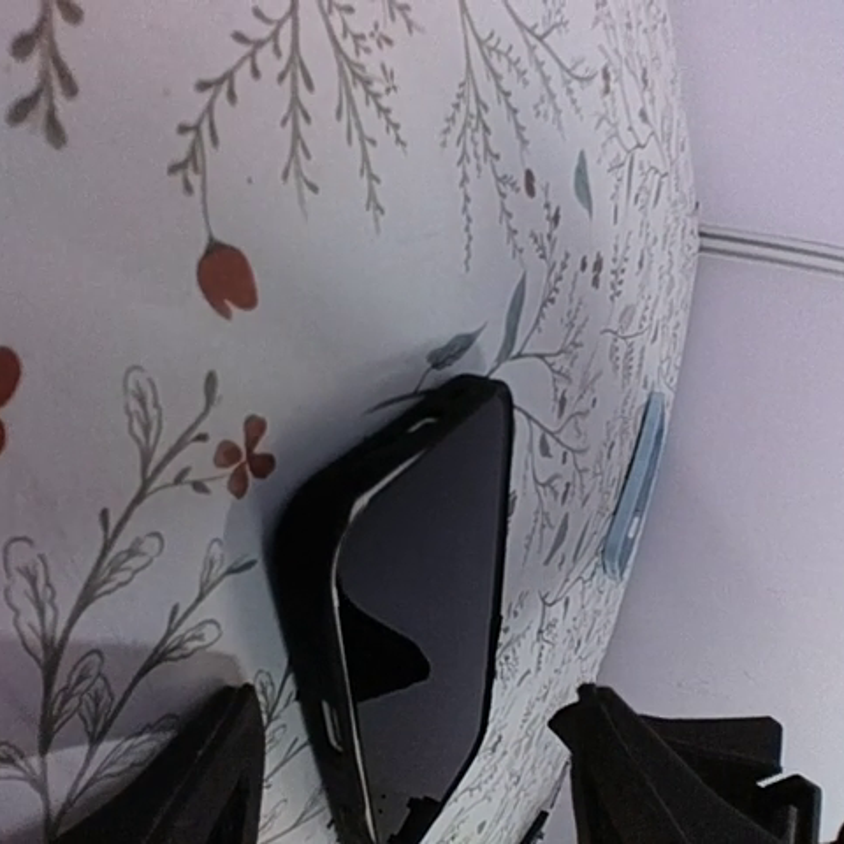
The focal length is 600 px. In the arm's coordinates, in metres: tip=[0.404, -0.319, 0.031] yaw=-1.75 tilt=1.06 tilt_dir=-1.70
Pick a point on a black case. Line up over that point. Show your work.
Black case: at (317, 517)
Spot straight below the gripper: (333, 678)
Offset right in the picture: about 0.004 m
Offset up in the picture: about 0.032 m
Picture right, in the arm's axes = (cos(yaw), sin(yaw)) = (cos(-1.75), sin(-1.75)) = (-0.178, -0.984)
Picture up, in the arm's axes = (-sin(yaw), cos(yaw)) = (0.984, -0.178)
Move = offset right * picture right + offset up * picture up = 0.004 * (-0.178, -0.984) + 0.032 * (0.984, -0.178) = (0.031, -0.010) m
Target = tip + move = (0.404, -0.319) + (0.031, -0.010) = (0.435, -0.329) m
Distance to move = sqrt(0.031^2 + (-0.010)^2) = 0.033 m
Already lined up (within 0.02 m)? 0.033 >= 0.02, so no
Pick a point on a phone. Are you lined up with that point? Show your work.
Phone: at (391, 540)
Spot straight below the gripper: (333, 678)
Offset right in the picture: about 0.020 m
Offset up in the picture: about 0.020 m
Picture right, in the arm's axes = (cos(yaw), sin(yaw)) = (cos(-1.75), sin(-1.75)) = (-0.178, -0.984)
Picture up, in the arm's axes = (-sin(yaw), cos(yaw)) = (0.984, -0.178)
Move = offset right * picture right + offset up * picture up = 0.020 * (-0.178, -0.984) + 0.020 * (0.984, -0.178) = (0.016, -0.023) m
Target = tip + move = (0.404, -0.319) + (0.016, -0.023) = (0.420, -0.342) m
Distance to move = sqrt(0.016^2 + (-0.023)^2) = 0.028 m
Lined up (within 0.02 m)? 0.028 >= 0.02, so no
